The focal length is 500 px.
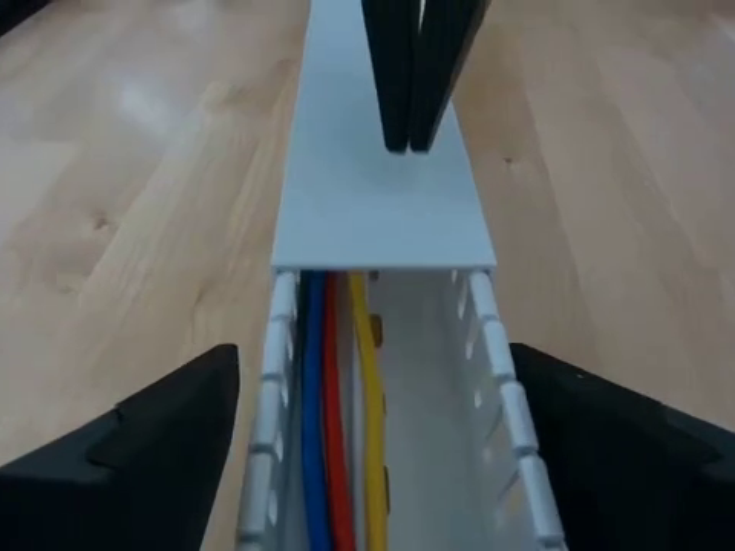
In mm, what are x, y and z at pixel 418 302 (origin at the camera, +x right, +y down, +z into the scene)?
(16, 8, 157)

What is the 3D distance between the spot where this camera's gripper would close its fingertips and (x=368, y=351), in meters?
0.027

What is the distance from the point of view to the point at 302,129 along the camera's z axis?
0.135 meters

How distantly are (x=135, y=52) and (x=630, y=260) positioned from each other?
297 mm

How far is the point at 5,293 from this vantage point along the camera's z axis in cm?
16.3

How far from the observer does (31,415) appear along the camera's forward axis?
0.133 m

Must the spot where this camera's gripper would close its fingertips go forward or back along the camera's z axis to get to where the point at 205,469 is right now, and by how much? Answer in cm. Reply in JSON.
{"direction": "back", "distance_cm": 2.6}

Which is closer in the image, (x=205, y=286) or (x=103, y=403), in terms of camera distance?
(x=103, y=403)

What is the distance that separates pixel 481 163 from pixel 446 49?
11.9 cm

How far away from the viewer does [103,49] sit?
30.3 cm

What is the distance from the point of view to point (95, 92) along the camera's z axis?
0.868 ft

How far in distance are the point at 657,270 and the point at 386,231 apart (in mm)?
118

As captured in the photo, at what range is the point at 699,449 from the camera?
0.213ft

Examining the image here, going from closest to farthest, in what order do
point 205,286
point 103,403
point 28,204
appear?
point 103,403, point 205,286, point 28,204

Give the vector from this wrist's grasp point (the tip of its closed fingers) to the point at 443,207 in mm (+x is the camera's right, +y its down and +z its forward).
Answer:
(15, -36, 5)

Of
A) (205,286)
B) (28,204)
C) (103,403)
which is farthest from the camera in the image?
(28,204)

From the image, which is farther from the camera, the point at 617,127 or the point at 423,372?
the point at 617,127

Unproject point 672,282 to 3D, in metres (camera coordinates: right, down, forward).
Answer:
(0.102, 0.002, 0.174)

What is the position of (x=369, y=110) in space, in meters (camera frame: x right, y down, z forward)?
(0.000, -0.047, 0.143)

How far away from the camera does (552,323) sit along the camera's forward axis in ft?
0.527

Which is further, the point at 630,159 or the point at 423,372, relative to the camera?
the point at 630,159

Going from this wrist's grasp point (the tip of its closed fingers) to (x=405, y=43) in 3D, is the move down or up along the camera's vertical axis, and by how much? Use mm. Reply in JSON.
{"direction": "up", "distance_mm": 69}

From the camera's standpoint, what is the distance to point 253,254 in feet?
0.588

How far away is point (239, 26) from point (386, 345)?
27.8cm

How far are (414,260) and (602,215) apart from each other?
125 mm

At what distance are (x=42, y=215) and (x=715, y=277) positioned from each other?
0.252 meters

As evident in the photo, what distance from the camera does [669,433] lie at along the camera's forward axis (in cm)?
6.9
